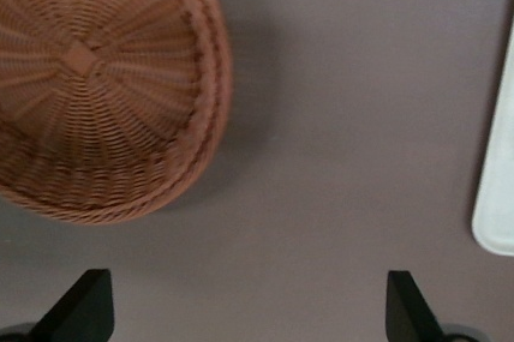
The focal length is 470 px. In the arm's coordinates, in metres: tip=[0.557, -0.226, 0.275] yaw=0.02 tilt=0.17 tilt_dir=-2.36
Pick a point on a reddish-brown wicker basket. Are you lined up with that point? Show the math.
Reddish-brown wicker basket: at (66, 55)
Where the gripper would land: (309, 101)
Gap right in the image ≈ -0.218 m
Gap up in the image ≈ 0.043 m
Image right, in the arm's axes = (cos(yaw), sin(yaw)) = (cos(0.02), sin(0.02)) = (1.000, 0.020)
Image up, in the arm's axes = (-sin(yaw), cos(yaw)) = (-0.020, 1.000)
Move = gap right * image right + gap up * image up = -0.218 * (1.000, 0.020) + 0.043 * (-0.020, 1.000) = (-0.219, 0.039) m
New position = tip + move = (0.557, -0.226) + (-0.219, 0.039) = (0.338, -0.187) m
Length of the move = sqrt((-0.219)^2 + 0.039^2) = 0.222 m
Lined up (within 0.02 m)? 0.222 >= 0.02, so no
